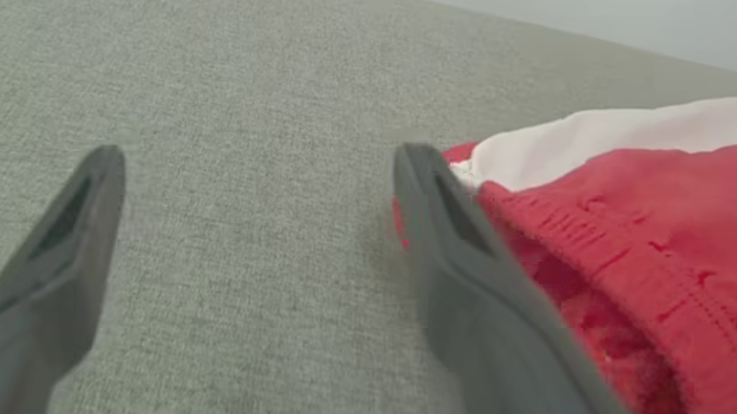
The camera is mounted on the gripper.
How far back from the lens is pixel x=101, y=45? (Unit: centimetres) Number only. 27.8
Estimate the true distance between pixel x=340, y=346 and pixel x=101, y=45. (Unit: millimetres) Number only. 174
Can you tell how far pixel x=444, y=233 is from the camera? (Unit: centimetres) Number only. 9.1
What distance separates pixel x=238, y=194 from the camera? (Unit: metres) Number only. 0.234
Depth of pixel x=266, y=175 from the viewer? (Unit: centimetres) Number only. 24.4
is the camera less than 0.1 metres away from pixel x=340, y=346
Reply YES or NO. NO
